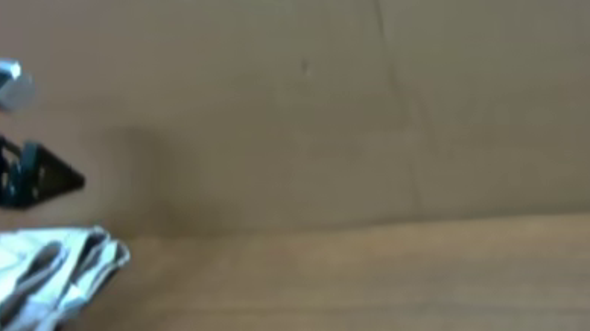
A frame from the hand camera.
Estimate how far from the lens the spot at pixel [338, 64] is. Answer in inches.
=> Around 23.4 in
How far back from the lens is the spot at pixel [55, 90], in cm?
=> Around 72.7 cm
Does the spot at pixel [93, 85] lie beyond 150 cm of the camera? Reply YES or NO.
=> NO
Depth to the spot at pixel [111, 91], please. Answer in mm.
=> Around 702 mm
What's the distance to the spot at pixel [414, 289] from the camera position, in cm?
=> Around 57.5 cm
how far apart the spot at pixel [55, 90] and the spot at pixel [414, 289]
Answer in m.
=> Around 0.552 m
